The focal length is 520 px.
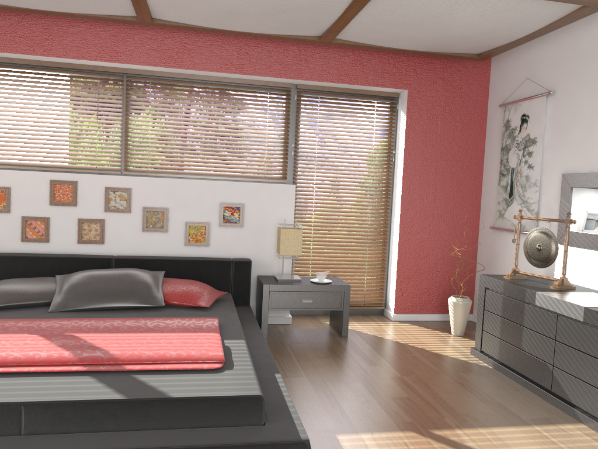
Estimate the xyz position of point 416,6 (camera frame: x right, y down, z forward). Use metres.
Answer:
(0.74, -1.38, 3.28)

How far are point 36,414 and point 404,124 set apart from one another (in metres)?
3.73

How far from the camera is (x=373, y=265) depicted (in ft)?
16.1

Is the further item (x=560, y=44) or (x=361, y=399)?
(x=560, y=44)

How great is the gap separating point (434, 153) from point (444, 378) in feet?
7.19

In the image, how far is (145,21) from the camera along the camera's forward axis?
12.8ft

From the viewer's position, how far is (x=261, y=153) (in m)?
4.61

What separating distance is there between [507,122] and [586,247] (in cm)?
141

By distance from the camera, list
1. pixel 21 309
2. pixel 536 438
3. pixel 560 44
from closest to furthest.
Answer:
1. pixel 536 438
2. pixel 21 309
3. pixel 560 44

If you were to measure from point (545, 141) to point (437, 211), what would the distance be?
1.13 meters

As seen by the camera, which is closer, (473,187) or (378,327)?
(378,327)

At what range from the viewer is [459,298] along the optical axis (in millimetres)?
4311

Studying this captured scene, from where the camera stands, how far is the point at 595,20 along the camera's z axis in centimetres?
353

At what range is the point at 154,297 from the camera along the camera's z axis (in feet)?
11.4

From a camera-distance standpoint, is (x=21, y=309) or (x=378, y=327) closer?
(x=21, y=309)

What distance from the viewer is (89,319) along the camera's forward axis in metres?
2.99

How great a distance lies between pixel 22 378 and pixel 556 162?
3687 mm

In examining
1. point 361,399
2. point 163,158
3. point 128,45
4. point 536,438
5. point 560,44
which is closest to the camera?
point 536,438

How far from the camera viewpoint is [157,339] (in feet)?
8.69

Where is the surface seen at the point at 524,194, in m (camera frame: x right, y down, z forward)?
(1.83, -0.24, 4.21)

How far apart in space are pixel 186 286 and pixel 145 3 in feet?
6.41

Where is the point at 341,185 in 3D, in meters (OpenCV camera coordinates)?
(0.39, -0.36, 4.77)

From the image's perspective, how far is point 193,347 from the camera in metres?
2.55
